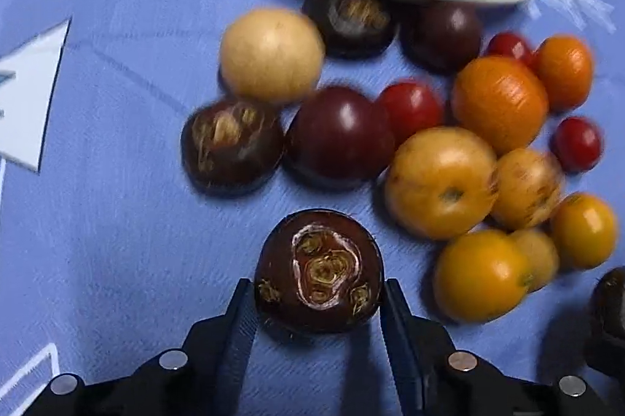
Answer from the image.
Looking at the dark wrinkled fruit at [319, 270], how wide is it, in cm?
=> About 4 cm.
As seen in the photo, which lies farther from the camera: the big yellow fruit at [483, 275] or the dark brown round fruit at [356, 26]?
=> It's the dark brown round fruit.
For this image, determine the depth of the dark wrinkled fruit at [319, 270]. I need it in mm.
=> The dark wrinkled fruit at [319, 270] sits about 113 mm away.
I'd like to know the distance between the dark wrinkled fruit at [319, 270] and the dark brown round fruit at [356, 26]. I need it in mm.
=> About 115 mm apart.
